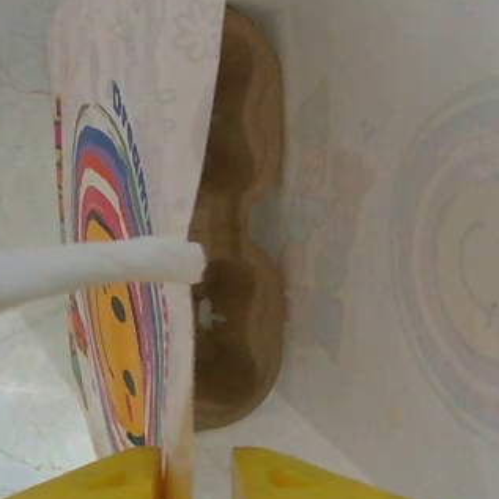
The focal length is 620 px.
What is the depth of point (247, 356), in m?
0.339
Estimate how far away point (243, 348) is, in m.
0.339
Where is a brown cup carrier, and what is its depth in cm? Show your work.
Location: (238, 298)
Opposite edges: (234, 11), (238, 419)
Apparent size = √((238 − 234)² + (419 − 11)²) = 408 px
True size ≈ 20.9 cm
Distance from the camera = focal length × true size ÷ apparent size = 620 × 20.9 ÷ 408 = 31.8 cm
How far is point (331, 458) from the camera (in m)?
0.301
